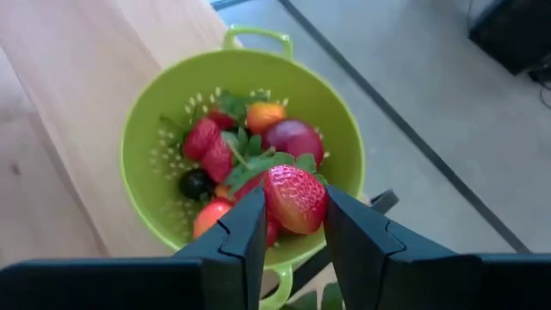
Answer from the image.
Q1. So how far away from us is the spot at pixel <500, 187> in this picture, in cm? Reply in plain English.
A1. Relative to the camera, the spot at pixel <500, 187> sits at a depth of 164.5 centimetres.

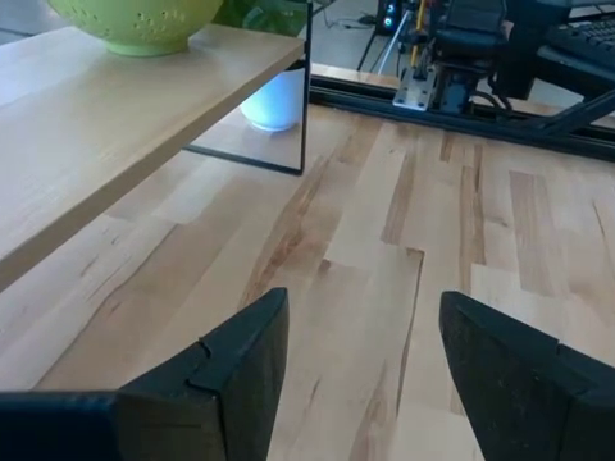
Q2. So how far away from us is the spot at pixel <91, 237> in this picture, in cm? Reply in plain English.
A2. Relative to the camera, the spot at pixel <91, 237> sits at a depth of 37.9 centimetres.

